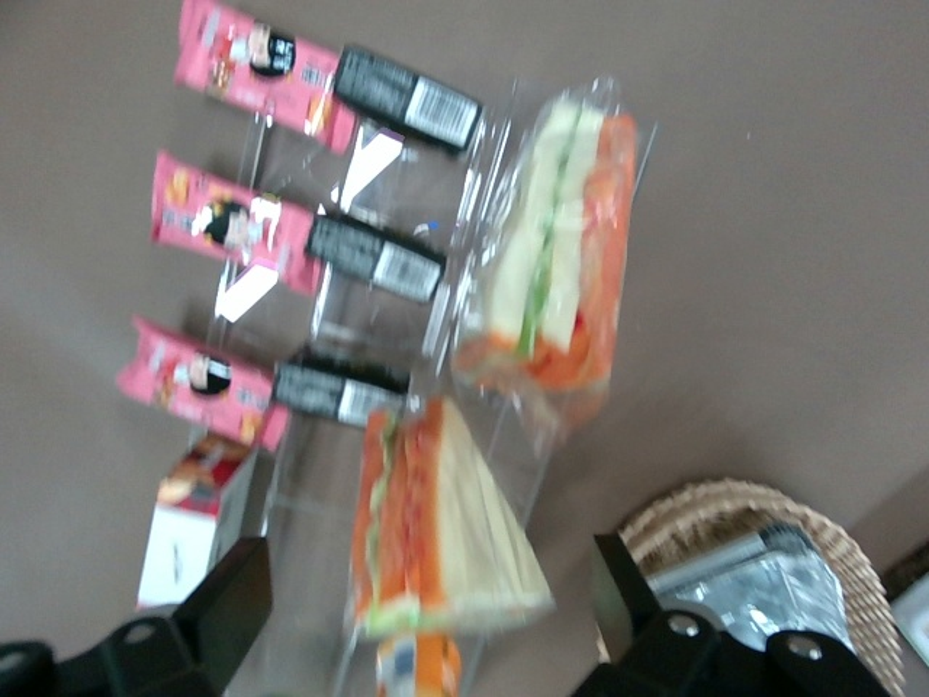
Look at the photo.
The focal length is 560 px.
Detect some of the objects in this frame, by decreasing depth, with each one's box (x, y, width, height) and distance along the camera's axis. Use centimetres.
1. clear plastic tray: [208, 83, 345, 614]; 51.4 cm
2. woven basket: [620, 479, 284, 218]; 43.1 cm
3. pink snack bar: [116, 317, 171, 135]; 39.0 cm
4. pink snack bar: [152, 152, 169, 143]; 36.1 cm
5. white red box: [138, 434, 119, 174]; 36.0 cm
6. pink snack bar: [174, 0, 182, 154]; 34.0 cm
7. wrapped sandwich: [351, 399, 202, 237]; 22.3 cm
8. wrapped sandwich: [453, 84, 184, 339]; 19.1 cm

